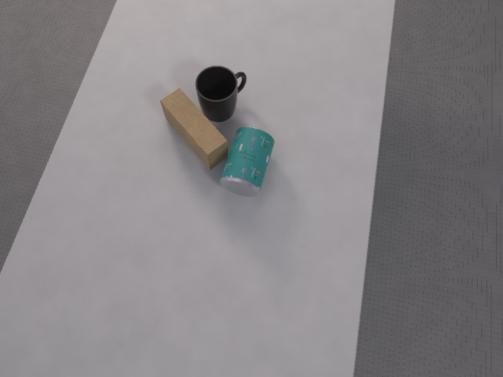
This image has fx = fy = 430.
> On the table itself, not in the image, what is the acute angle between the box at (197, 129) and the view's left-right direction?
roughly 50°
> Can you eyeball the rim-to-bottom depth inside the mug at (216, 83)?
roughly 8.3 centimeters
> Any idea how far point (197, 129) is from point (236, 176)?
roughly 11.5 centimeters
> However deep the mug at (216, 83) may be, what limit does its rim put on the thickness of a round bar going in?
roughly 7.2 centimeters
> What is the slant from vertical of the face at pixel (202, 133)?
roughly 90°
